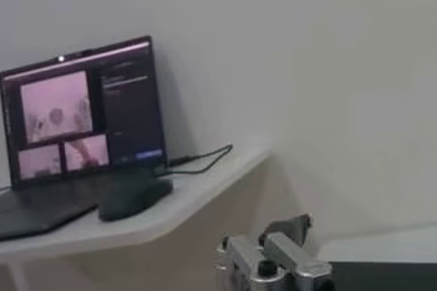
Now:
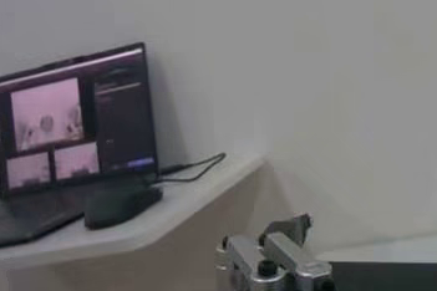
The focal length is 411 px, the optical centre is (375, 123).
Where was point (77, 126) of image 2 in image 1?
[86, 118]
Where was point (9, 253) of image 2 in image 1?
[26, 243]
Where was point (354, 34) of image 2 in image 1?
[358, 27]
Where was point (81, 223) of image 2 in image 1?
[95, 215]
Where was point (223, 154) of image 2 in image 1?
[230, 146]
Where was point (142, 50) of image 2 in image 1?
[149, 43]
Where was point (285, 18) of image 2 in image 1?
[290, 11]
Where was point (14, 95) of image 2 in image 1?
[23, 88]
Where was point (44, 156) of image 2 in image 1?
[54, 148]
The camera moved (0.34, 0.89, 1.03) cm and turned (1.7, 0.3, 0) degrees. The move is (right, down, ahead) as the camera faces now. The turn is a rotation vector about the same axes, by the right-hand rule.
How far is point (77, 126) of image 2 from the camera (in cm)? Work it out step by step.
Match in image 1: (86, 118)
Lens distortion: small
Corrected for the turn = (86, 118) rotated by (-1.7, -0.3, 0) degrees = (83, 130)
Shift in x = 83 - 77 = 6 px, too small to triangulate
Estimated depth ≈ 76.8 cm
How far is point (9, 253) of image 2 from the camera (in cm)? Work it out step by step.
Match in image 1: (26, 243)
Lens distortion: too large to triangulate
Estimated depth ≈ 49.4 cm
